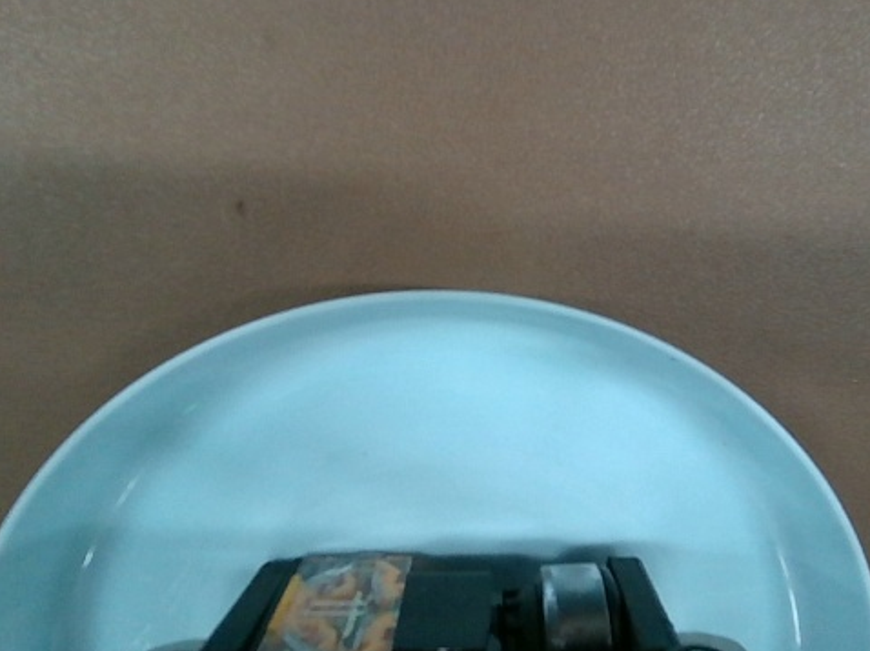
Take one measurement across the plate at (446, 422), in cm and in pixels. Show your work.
Physical size: about 15.3 cm
Edge pixels: (19, 501), (826, 483)
Size in the image = sqrt((826 - 19)^2 + (501 - 483)^2) = 807 px
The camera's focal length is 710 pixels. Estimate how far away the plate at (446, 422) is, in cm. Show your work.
Depth = focal length * physical size / size in the image = 710 * 15.3 / 807 = 13.5 cm
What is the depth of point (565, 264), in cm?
14.6
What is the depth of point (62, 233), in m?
0.139
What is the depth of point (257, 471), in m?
0.147
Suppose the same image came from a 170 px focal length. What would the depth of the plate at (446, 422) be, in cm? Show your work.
Depth = focal length * physical size / size in the image = 170 * 15.3 / 807 = 3.2 cm
